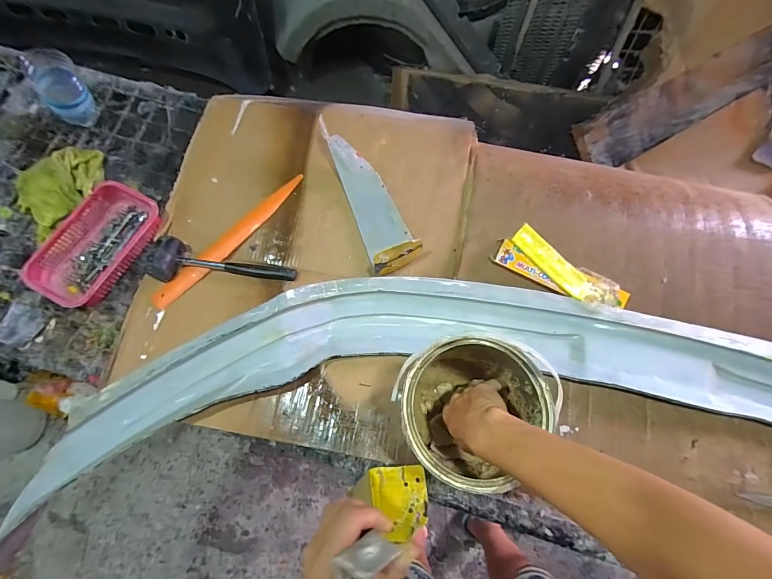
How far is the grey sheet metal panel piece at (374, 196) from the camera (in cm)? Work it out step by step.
Edges: (320, 114), (381, 276)
Actual size ≈ 31.5 cm
Size in the image = sqrt((381 - 320)^2 + (276 - 114)^2) = 173 px
Focal length ≈ 370 px
Depth = focal length * actual size / size in the image = 370 * 31.5 / 173 = 67.4 cm
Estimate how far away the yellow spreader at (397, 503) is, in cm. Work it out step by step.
Edges: (398, 466), (398, 542)
Actual size ≈ 11.0 cm
Size in the image = 542 - 466 = 76 px
Depth = focal length * actual size / size in the image = 370 * 11.0 / 76 = 53.6 cm
